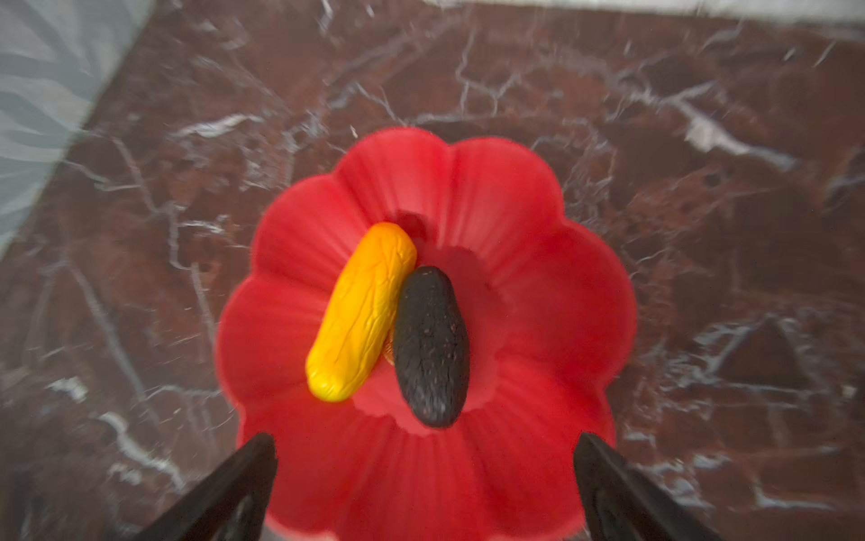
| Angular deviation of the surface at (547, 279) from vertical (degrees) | 36° |
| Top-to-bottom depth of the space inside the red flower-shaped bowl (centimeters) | 4.9 cm |
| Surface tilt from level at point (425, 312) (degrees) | 19° |
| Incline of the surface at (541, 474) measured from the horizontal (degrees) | 37° |
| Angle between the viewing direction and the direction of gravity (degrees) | 19° |
